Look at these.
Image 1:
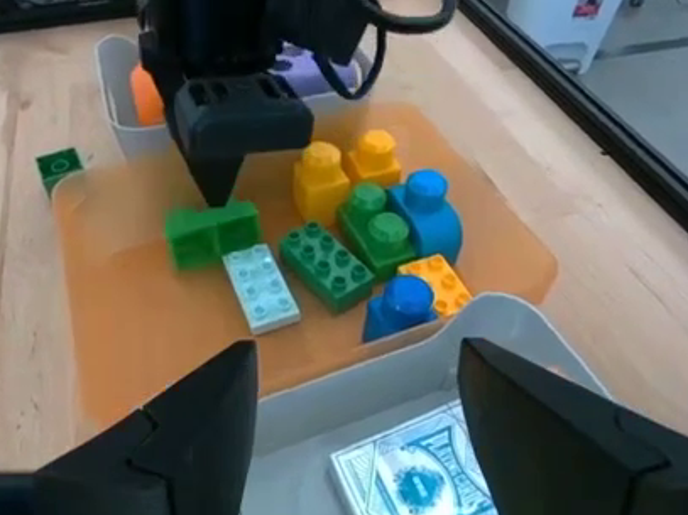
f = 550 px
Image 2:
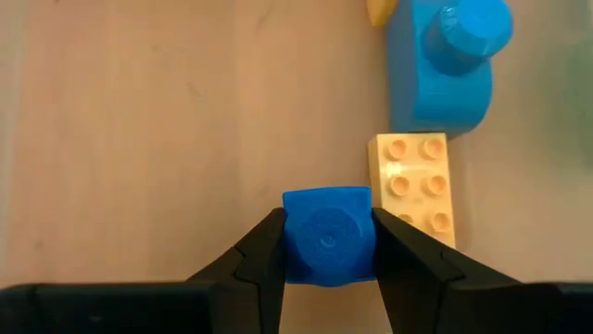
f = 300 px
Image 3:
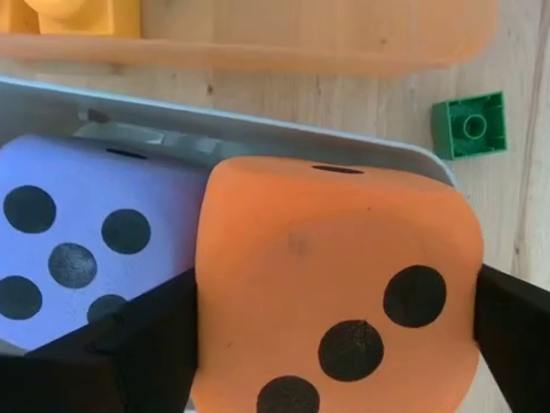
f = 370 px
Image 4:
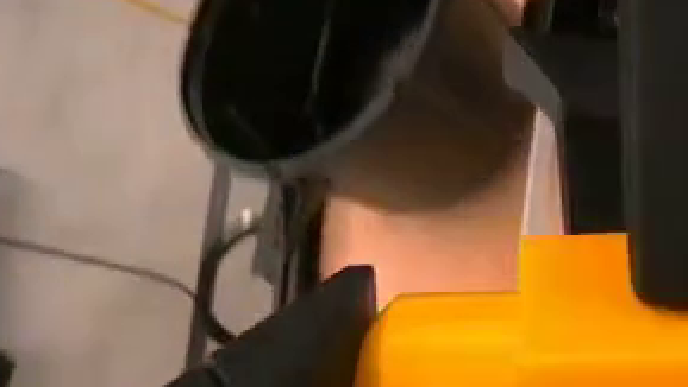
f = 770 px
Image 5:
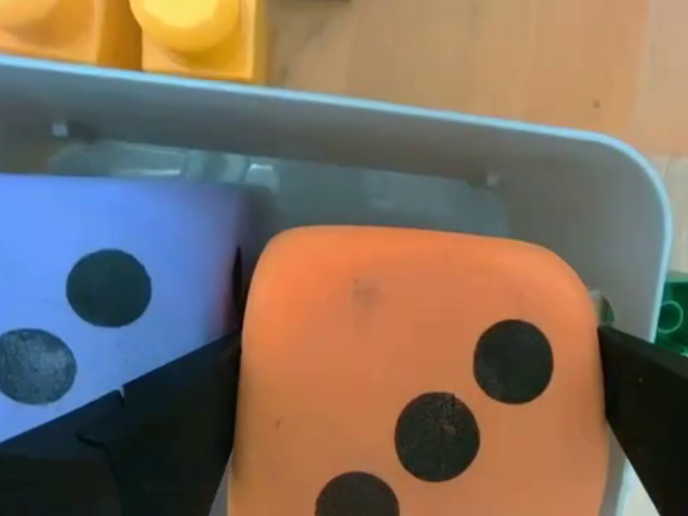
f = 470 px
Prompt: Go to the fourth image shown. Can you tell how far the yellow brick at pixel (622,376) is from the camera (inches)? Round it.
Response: ~3 inches.

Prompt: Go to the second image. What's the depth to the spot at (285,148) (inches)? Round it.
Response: ~6 inches.

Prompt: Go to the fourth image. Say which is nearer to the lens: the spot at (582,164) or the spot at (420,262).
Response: The spot at (582,164).

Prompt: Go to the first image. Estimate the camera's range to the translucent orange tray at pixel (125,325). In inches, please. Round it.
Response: ~13 inches.

